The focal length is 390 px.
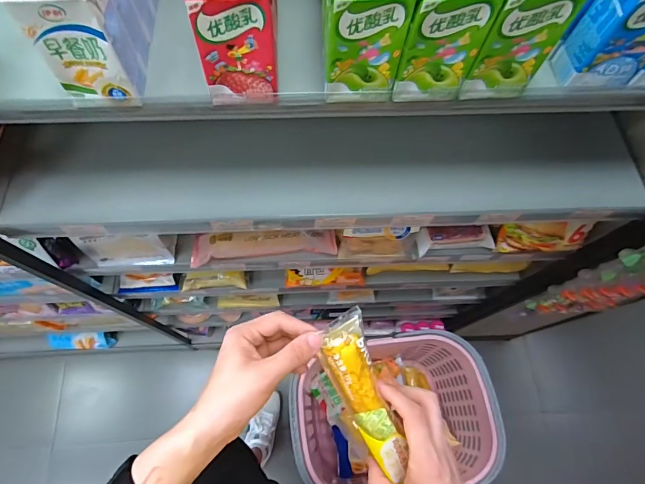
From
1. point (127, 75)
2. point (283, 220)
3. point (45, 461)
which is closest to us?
point (127, 75)

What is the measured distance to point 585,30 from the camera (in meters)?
0.369

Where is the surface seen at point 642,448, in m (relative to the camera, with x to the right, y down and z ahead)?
(1.242, 0.804, 1.551)

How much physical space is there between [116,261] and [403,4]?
61.5 cm

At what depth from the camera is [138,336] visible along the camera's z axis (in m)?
1.581

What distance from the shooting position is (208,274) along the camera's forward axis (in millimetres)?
820

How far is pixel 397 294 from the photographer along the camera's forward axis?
1057 millimetres

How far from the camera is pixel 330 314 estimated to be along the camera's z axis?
3.884 ft

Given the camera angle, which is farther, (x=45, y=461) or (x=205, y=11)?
(x=45, y=461)

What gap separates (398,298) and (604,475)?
1283mm

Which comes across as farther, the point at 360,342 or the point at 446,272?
the point at 446,272

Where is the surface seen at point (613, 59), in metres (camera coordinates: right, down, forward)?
(0.269, -0.168, 0.373)

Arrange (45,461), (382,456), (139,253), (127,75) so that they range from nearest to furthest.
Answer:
(127,75)
(382,456)
(139,253)
(45,461)

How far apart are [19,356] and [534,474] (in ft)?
6.764

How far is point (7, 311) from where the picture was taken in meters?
0.948

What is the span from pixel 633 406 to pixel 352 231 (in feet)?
5.517

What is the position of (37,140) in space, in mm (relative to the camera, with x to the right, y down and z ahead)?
(-426, -151, 565)

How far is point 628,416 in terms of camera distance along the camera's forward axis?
5.203 ft

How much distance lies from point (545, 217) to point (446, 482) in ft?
1.243

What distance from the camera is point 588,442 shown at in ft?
5.278

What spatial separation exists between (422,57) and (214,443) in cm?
38.9

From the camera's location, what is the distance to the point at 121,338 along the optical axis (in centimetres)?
154.6

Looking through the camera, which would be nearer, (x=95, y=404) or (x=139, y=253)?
(x=139, y=253)
